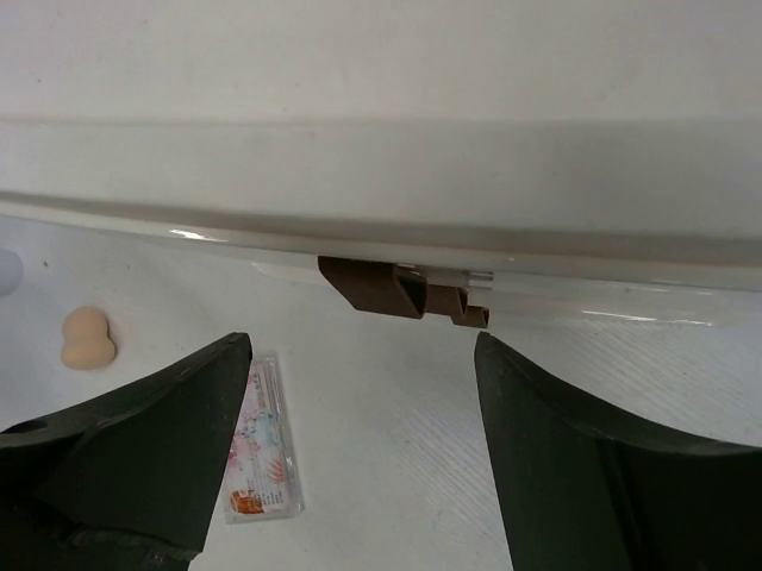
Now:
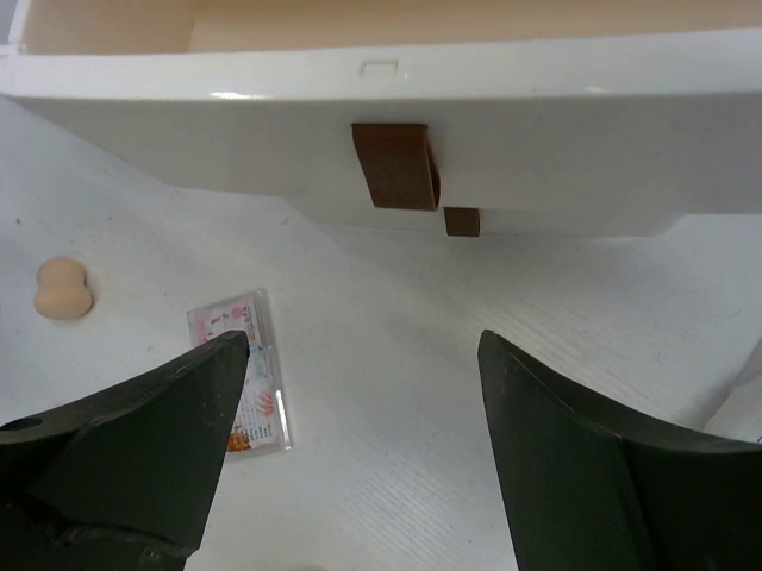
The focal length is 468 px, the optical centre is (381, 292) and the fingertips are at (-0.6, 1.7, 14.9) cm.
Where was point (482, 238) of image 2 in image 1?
[492, 323]
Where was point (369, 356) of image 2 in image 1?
[376, 429]
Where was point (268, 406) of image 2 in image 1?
[279, 474]
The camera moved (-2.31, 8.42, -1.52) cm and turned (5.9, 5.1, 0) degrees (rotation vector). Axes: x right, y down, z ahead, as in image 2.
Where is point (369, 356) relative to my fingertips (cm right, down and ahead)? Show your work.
Same point in image 1: (376, 429)
Lens distortion: small
Without the rotation = (376, 429) rotated by (-5.9, -5.1, 0) degrees = (333, 484)
Disparity in y = 484 - 356 = 128 px
Pixels from centre = 484 - 292 = 192 px
Depth = (focal length * move down - pixels from centre * move ahead) / disparity = (468 * 8.42 - 192 * (-1.52)) / 128 = (3940.56 - (-291.84)) / 128 = 4232.4 / 128 = 33.1 cm
Right of the camera = (x - centre x) * depth / focal length = (369 - 381) * 33.1 / 468 = -0.8 cm
Down from the camera = (y - centre y) * depth / focal length = (356 - 292) * 33.1 / 468 = 4.5 cm
Offset = (right, down, depth) - fingertips = (-0.8, 4.5, 33.1) - (-0.6, 1.7, 14.9) = (-0.2, 2.8, 18.2) cm
Would the fingertips close on that exact spot? no
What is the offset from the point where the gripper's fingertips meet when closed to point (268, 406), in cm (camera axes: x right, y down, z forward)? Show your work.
Same point in image 1: (279, 474)
Lens distortion: small
Without the rotation = (279, 474) rotated by (-5.9, -5.1, 0) degrees = (228, 537)
Disparity in y = 537 - 406 = 131 px
Pixels from centre = 537 - 292 = 245 px
Depth = (focal length * move down - pixels from centre * move ahead) / disparity = (468 * 8.42 - 245 * (-1.52)) / 131 = (3940.56 - (-372.4)) / 131 = 4312.96 / 131 = 32.9 cm
Right of the camera = (x - centre x) * depth / focal length = (268 - 381) * 32.9 / 468 = -7.9 cm
Down from the camera = (y - centre y) * depth / focal length = (406 - 292) * 32.9 / 468 = 8.0 cm
Offset = (right, down, depth) - fingertips = (-7.9, 8.0, 32.9) - (-0.6, 1.7, 14.9) = (-7.3, 6.3, 18.0) cm
Would the fingertips close on that exact spot? no
